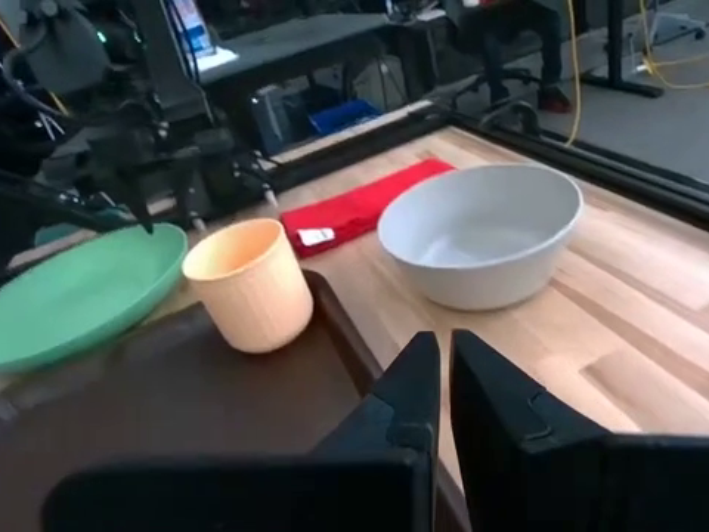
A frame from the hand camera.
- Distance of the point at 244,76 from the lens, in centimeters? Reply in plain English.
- From the lens, the point at 244,76 is about 102.6 centimeters away.
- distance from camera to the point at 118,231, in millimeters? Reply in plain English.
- The depth of the point at 118,231 is 676 millimeters.
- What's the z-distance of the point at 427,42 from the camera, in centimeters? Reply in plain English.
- In camera coordinates, the point at 427,42 has a depth of 293.0 centimeters.
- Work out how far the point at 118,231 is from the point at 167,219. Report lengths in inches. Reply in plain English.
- The 3D distance between the point at 118,231 and the point at 167,219 comes to 2.7 inches.
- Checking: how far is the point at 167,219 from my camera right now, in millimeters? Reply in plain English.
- From where the picture was taken, the point at 167,219 is about 719 millimeters away.
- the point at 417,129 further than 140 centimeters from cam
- no
